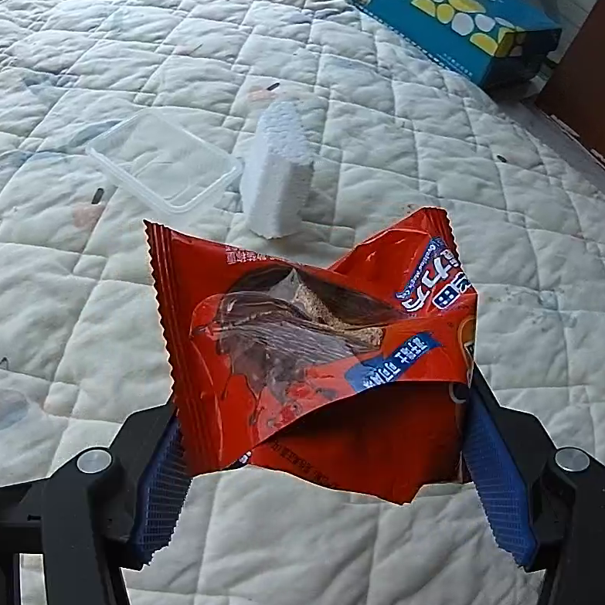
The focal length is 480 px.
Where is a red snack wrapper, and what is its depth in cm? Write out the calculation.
Position in the image: (276, 349)
Opposite edges: (172, 368), (469, 352)
Apparent size = √((469 − 172)² + (368 − 352)²) = 297 px
Real size ≈ 6.7 cm
Distance = focal length × real size / apparent size = 480 × 6.7 / 297 = 10.8 cm
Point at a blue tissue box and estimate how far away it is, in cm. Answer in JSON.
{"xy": [460, 18], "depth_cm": 44.6}
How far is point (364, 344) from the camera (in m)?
0.104
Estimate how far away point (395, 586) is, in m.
0.180
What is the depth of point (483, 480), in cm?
9.0
